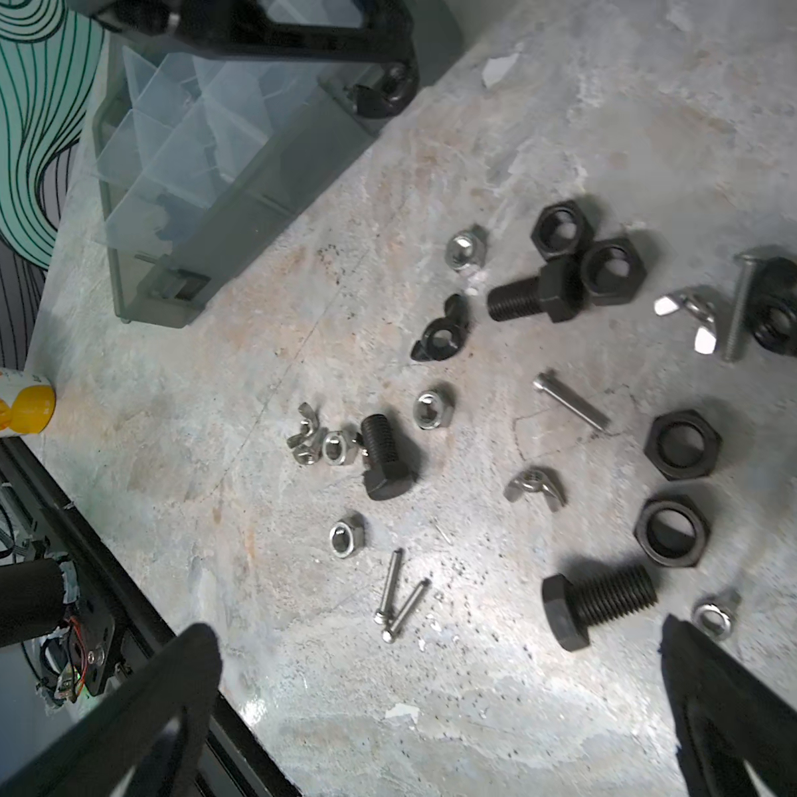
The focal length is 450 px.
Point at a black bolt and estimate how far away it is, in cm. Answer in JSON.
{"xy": [388, 477], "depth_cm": 22.0}
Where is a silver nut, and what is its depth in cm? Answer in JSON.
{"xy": [432, 408], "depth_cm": 23.5}
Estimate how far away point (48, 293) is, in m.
0.554
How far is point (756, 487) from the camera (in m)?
0.161
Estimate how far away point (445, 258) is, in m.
0.231
